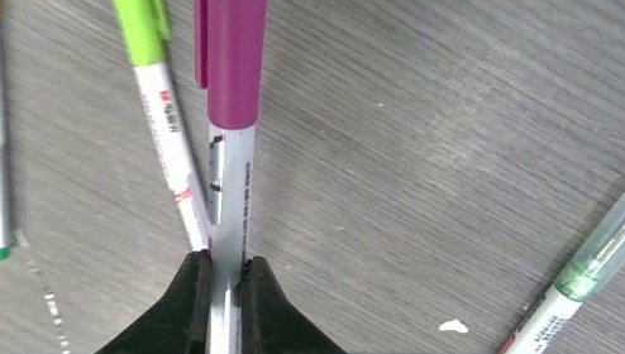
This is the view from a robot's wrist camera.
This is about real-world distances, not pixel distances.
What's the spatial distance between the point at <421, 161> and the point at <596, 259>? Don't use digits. seven centimetres
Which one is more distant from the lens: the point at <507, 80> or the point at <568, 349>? the point at <568, 349>
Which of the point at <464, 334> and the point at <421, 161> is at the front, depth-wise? the point at <421, 161>
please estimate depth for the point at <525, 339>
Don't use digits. twenty-one centimetres
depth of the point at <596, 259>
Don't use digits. twenty centimetres
